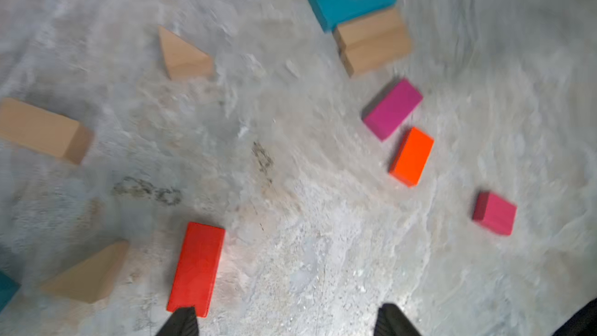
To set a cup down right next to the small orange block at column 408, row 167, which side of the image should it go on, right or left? right
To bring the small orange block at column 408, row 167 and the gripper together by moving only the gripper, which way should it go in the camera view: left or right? right
